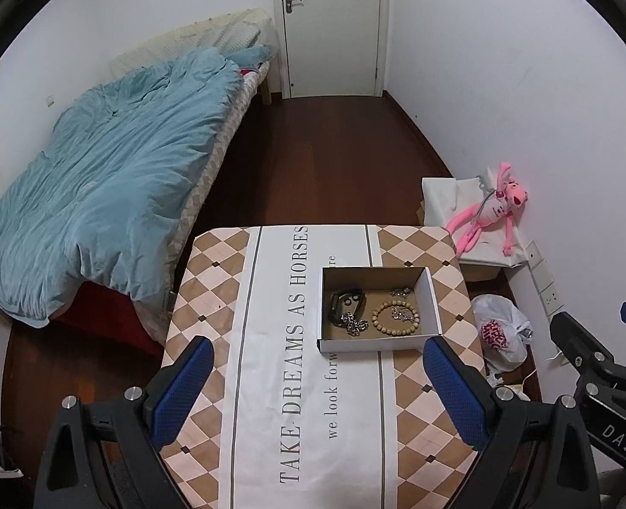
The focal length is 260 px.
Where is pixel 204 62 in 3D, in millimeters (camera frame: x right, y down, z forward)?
(-641, -1138, 1146)

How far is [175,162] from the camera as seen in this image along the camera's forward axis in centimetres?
58.0

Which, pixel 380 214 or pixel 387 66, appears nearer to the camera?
pixel 380 214

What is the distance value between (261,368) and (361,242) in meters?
0.312

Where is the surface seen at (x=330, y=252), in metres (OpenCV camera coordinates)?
(0.035, -0.004, 0.523)

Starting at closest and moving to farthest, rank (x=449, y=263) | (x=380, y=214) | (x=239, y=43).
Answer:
(x=449, y=263) → (x=380, y=214) → (x=239, y=43)

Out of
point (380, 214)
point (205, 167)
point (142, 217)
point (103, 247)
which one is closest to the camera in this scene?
point (103, 247)

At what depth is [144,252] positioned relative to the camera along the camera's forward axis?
43.7cm

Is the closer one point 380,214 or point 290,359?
point 290,359

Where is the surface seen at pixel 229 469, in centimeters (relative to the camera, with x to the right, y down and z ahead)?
(-13.0, 32.6, 28.7)

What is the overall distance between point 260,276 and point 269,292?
0.039 m

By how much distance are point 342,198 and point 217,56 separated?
1169mm

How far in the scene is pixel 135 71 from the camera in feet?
4.009

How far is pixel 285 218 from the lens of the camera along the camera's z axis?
121.4 cm

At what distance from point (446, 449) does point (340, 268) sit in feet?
1.147

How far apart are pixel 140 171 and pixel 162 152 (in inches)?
4.15

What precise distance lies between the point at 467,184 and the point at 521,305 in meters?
0.557

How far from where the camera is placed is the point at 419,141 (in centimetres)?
159.6

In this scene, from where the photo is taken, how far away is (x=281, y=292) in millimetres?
475

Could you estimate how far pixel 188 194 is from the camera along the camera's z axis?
644 millimetres

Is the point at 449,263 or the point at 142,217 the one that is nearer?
the point at 142,217

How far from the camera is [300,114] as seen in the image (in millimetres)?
1917

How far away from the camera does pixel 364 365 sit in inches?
15.27
